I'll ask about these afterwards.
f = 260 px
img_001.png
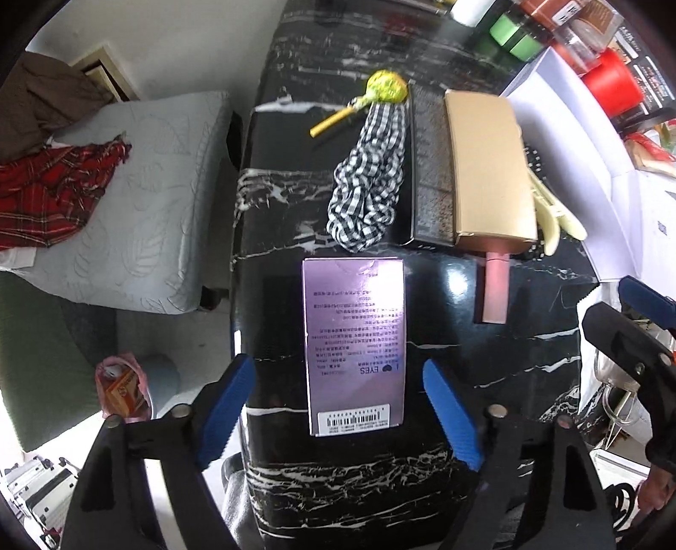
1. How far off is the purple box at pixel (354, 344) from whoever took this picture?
about 121 millimetres
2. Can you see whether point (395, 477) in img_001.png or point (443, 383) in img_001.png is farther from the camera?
point (395, 477) in img_001.png
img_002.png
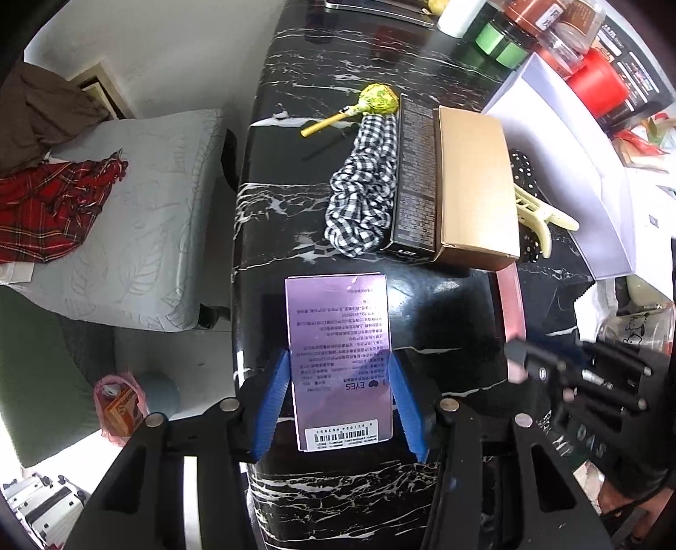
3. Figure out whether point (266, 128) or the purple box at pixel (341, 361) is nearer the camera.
the purple box at pixel (341, 361)
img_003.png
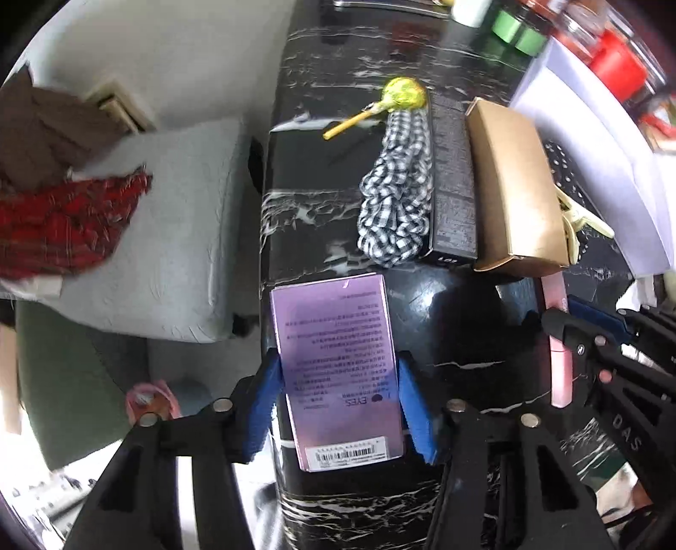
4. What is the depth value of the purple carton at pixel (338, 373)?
about 105 millimetres
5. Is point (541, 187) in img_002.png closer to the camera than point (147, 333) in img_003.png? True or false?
true
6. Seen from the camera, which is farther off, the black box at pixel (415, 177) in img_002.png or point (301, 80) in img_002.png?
point (301, 80) in img_002.png
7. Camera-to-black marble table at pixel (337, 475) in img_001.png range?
about 129 millimetres
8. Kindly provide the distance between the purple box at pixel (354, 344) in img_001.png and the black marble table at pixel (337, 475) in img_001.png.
about 93 millimetres
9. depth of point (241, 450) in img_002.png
about 60 millimetres
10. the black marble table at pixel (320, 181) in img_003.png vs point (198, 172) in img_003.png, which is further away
point (198, 172) in img_003.png
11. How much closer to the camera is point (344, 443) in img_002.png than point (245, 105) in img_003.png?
408 millimetres
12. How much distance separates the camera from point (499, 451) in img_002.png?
about 55 millimetres
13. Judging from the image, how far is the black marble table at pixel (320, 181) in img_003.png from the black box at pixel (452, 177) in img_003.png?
about 71 millimetres
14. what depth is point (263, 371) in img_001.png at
about 129 millimetres
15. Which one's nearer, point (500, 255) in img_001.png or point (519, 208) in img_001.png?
point (519, 208) in img_001.png
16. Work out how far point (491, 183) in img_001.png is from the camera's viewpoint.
about 115 millimetres
